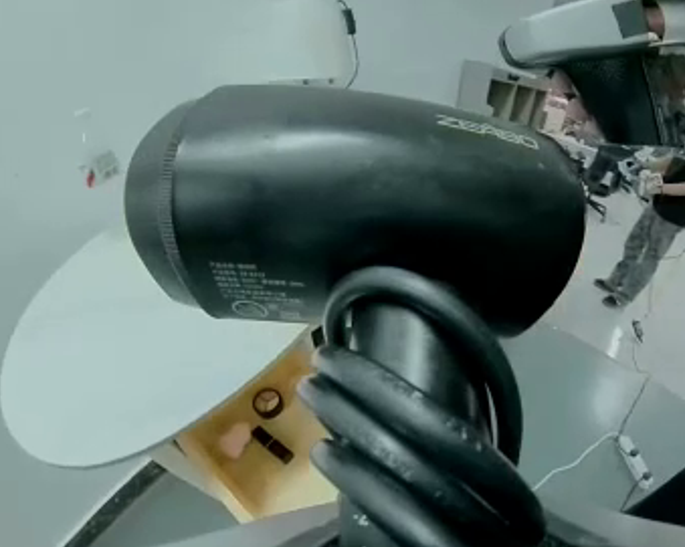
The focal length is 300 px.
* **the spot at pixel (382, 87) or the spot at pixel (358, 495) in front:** spot at pixel (358, 495)
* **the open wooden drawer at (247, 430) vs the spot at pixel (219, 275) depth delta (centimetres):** 34.5
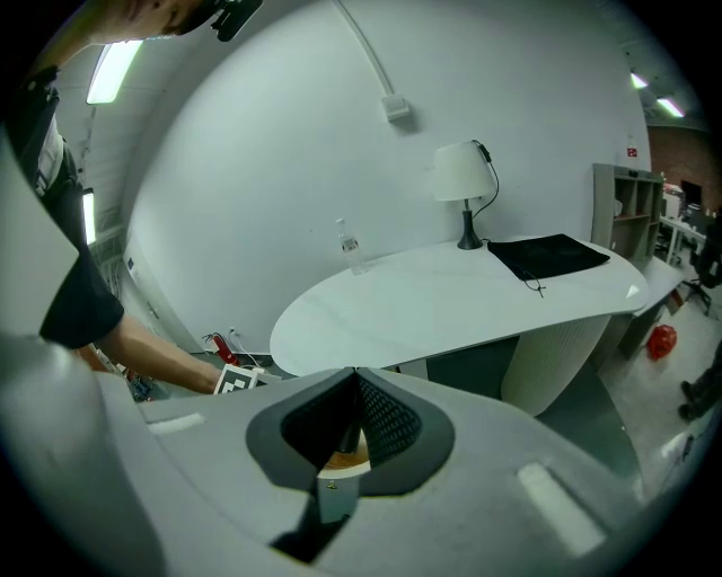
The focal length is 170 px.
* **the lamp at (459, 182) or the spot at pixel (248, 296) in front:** lamp at (459, 182)
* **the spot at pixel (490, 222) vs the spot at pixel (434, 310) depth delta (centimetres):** 21.2
